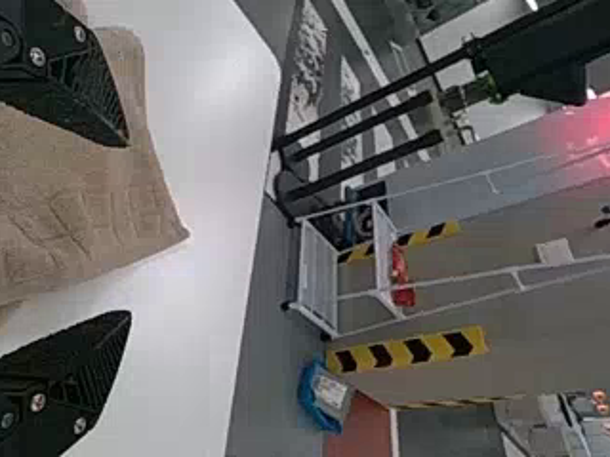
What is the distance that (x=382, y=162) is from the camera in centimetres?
213.6

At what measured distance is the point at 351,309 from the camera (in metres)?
2.28

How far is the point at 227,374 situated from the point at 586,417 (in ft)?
41.39

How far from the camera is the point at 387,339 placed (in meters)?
2.07

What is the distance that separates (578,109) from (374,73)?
11.576 feet

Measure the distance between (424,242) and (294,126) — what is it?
1151 millimetres

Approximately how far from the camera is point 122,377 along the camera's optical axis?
33.1 centimetres

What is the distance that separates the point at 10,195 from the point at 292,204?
207.5 cm

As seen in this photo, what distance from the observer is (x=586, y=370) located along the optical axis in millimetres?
1967

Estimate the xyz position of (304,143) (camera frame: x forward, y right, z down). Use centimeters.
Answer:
(279.8, -0.9, -57.4)

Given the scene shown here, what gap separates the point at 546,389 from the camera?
2.18 meters

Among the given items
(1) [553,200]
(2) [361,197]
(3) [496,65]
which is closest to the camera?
(3) [496,65]

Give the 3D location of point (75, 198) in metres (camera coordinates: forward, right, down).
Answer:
(0.330, -0.189, -0.024)

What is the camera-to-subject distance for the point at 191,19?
0.58 m

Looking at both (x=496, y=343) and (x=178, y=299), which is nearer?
(x=178, y=299)

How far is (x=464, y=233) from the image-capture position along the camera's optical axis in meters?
2.19

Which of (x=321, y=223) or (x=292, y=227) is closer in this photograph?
(x=292, y=227)

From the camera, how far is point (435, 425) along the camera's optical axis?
3439 millimetres

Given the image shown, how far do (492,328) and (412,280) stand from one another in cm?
46.4

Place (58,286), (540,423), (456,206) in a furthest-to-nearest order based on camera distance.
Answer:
(540,423) > (456,206) > (58,286)

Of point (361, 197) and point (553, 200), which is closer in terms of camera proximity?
point (553, 200)

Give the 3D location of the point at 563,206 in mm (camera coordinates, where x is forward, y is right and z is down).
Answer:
(1980, 1204, -103)

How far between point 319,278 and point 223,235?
177.8 cm
